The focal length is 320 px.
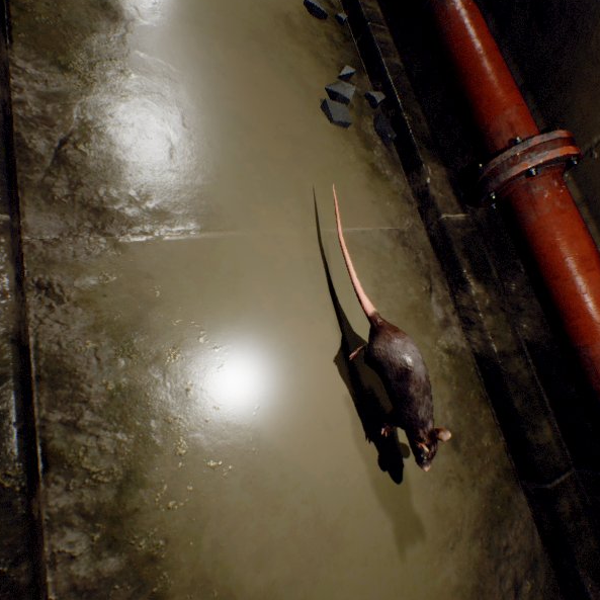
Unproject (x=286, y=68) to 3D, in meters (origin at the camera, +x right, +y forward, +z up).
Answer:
(-0.07, 1.60, 1.16)

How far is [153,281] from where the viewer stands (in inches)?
40.1

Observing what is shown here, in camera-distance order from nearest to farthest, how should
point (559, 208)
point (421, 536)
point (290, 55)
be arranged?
1. point (421, 536)
2. point (559, 208)
3. point (290, 55)

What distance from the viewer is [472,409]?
1.46m

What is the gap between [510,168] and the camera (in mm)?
1301

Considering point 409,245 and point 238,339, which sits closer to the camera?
point 238,339

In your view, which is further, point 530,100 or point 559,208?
point 530,100

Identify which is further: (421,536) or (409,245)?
(409,245)

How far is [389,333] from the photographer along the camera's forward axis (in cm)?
102

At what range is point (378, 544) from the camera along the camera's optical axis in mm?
1090

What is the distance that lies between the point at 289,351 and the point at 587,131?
143cm

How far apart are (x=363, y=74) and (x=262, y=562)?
91.9 inches

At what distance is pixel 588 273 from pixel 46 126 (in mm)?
1958

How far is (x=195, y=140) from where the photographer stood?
1.24m

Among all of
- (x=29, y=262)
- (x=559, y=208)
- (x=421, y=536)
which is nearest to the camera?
(x=29, y=262)

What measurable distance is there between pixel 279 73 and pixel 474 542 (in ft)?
7.22

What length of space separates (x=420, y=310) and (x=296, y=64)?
1394mm

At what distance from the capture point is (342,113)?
5.28 ft

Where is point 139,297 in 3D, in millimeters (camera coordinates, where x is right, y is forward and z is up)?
(-490, 987, 8)

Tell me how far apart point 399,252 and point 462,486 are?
1021mm

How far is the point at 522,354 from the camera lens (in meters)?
1.52

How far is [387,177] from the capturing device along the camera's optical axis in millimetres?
1690

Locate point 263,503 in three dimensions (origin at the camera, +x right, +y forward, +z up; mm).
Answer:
(-108, 973, -601)
